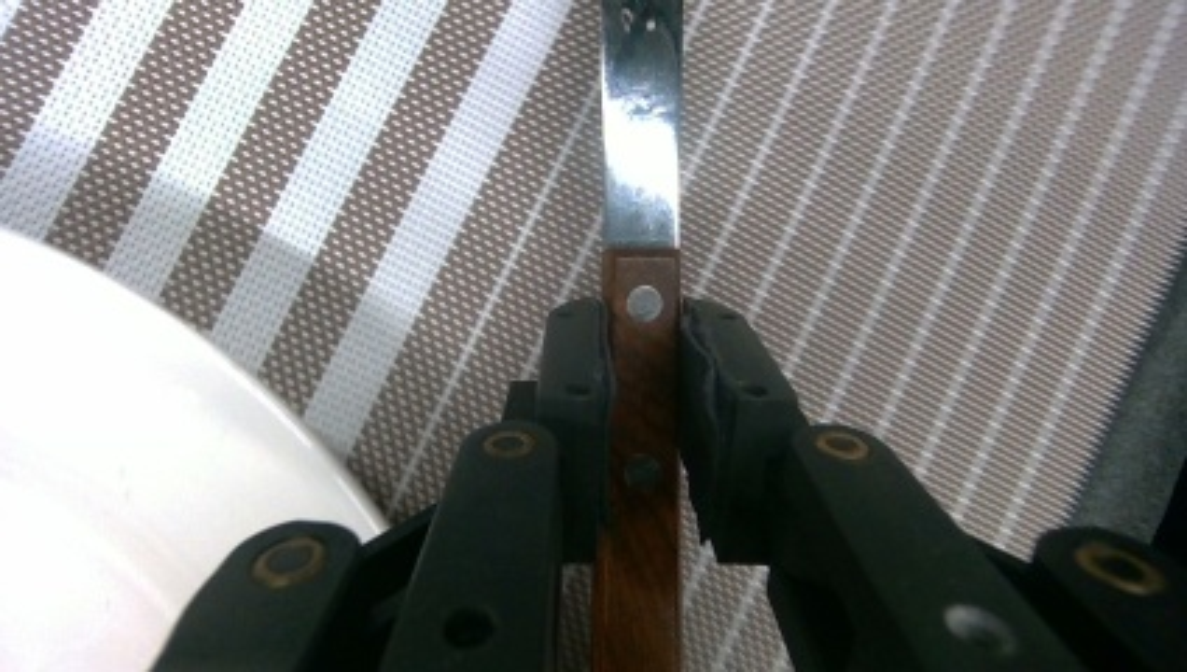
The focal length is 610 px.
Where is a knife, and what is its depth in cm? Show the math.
Pixel: (636, 567)
Endpoints: (610, 335), (677, 336)
Size in the image = sqrt((677 - 610)**2 + (336 - 335)**2) = 67 px
Actual size ~ 1.0 cm
Distance from the camera = focal length * actual size / size in the image = 610 * 1.0 / 67 = 9.1 cm
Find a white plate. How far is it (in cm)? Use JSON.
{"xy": [158, 457], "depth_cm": 8.7}
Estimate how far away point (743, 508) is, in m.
0.08
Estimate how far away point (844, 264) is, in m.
0.14
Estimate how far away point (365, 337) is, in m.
0.12
